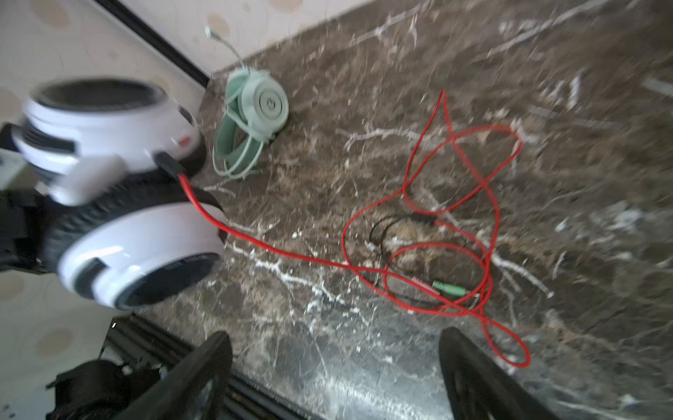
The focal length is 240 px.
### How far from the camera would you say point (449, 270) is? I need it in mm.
Roughly 282 mm from the viewpoint.

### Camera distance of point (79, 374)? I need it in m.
Maybe 0.371 m.

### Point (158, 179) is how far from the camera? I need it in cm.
16.1 cm.

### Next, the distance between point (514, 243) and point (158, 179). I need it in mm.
Looks like 337 mm.

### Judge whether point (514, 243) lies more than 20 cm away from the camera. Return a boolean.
true

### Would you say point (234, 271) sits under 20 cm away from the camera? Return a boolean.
false

